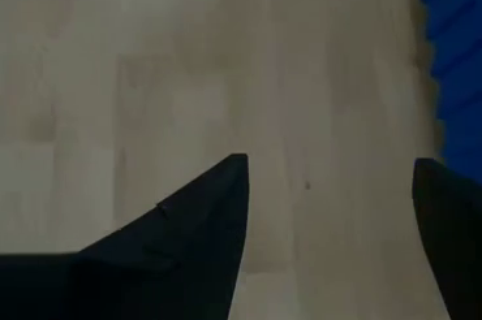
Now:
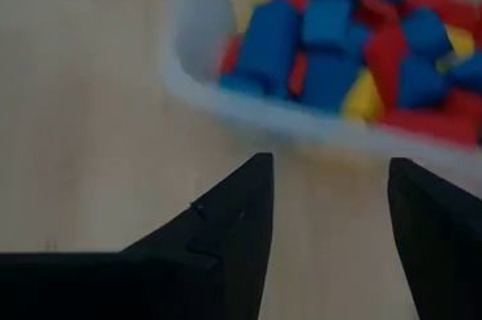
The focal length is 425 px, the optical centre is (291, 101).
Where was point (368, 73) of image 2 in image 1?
hidden
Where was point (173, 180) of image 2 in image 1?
hidden
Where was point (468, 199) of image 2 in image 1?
on the gripper
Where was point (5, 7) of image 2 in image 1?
out of view
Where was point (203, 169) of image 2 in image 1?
hidden
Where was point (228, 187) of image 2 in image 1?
on the gripper
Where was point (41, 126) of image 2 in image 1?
out of view
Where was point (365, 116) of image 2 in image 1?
hidden
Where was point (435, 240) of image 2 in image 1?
on the gripper
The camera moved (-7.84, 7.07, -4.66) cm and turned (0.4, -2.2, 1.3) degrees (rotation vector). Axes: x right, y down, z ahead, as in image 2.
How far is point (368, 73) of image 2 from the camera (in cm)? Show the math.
Match in image 1: hidden, so can't triangulate
Depth ≈ 29.6 cm
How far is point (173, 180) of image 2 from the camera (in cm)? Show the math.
Match in image 1: hidden, so can't triangulate
Depth ≈ 33.0 cm
